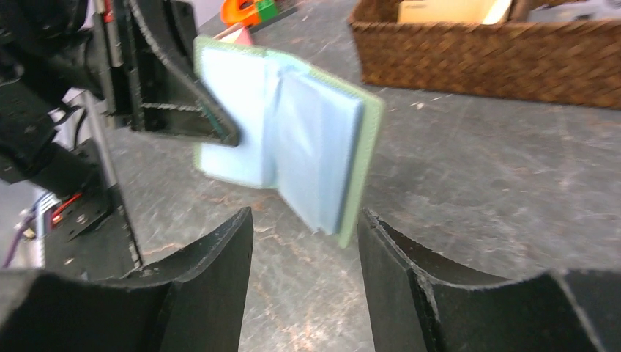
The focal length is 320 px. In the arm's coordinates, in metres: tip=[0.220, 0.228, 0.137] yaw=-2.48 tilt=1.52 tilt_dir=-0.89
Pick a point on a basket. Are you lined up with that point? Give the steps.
Basket: pixel (551, 62)
Going straight down, the gripper lands at: (360, 290)
Gap right in the image ≈ 0.177 m
Gap up in the image ≈ 0.145 m
Image right, in the arm's axes = (cos(yaw), sin(yaw)) = (cos(-2.48), sin(-2.48)) = (-0.789, -0.614)
Image up, in the arm's axes = (-sin(yaw), cos(yaw)) = (0.614, -0.789)
Move = gap right × image right + gap up × image up = 0.177 × (-0.789, -0.614) + 0.145 × (0.614, -0.789) = (-0.051, -0.223) m
Goal = tip + move = (0.220, 0.228) + (-0.051, -0.223) = (0.169, 0.005) m
Distance to move = √((-0.051)² + (-0.223)²) = 0.229 m
Lined up (within 0.02 m)? 0.229 ≥ 0.02, so no
